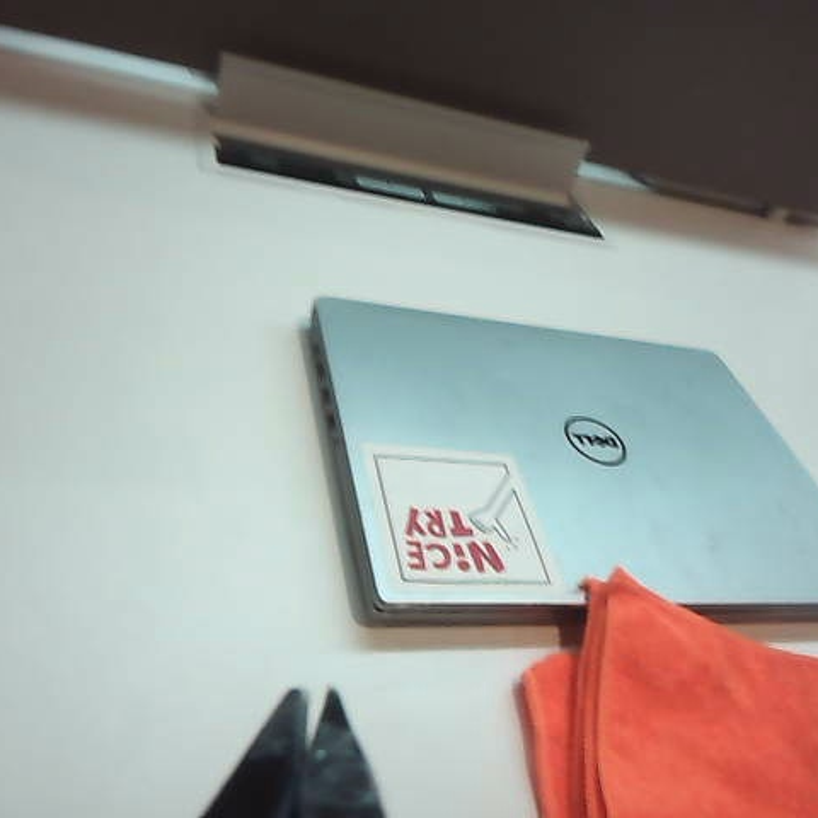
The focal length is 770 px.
[request] Which item is farther from the fingertips of the robot's gripper, the laptop or the orange rag?
A: the orange rag
B: the laptop
[reply] B
[request] To reach the orange rag in this image, which way should the sticker go vertically?
A: down
B: up
[reply] A
[request] To end up at the sticker, should the orange rag be nudged left or right?
A: right
B: left
[reply] B
